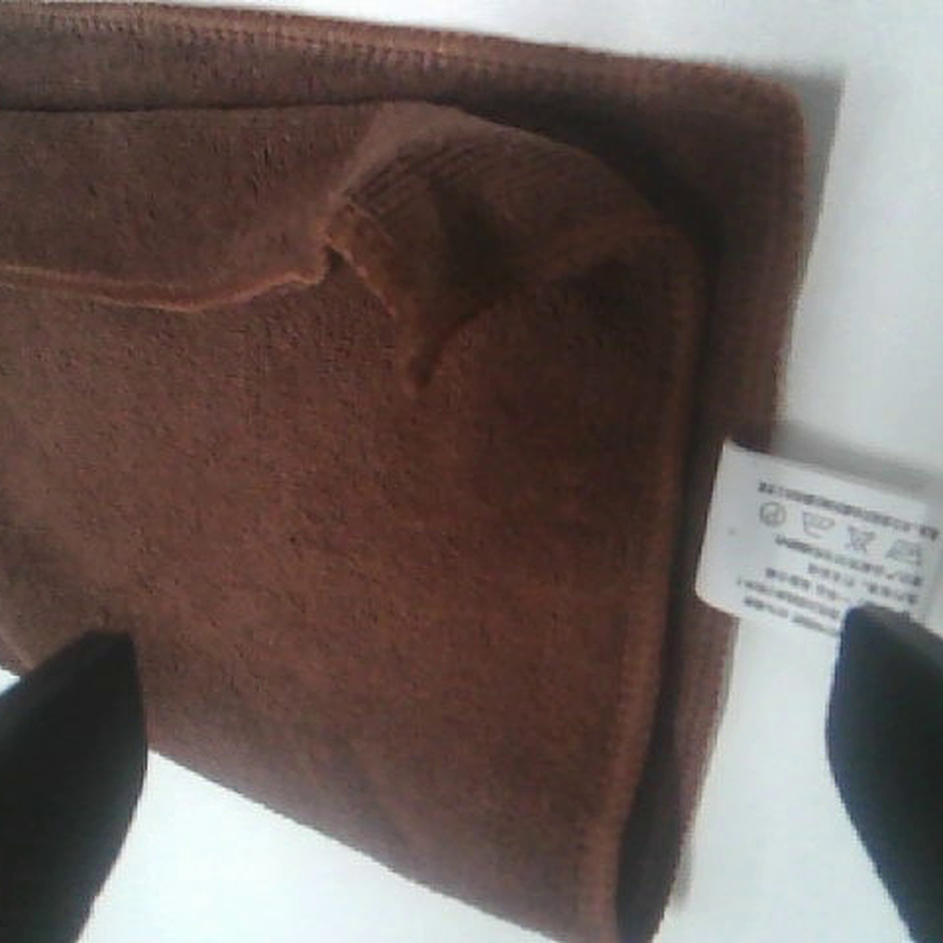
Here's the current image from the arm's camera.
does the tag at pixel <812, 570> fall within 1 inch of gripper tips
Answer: nope
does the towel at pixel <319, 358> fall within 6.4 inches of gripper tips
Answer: yep
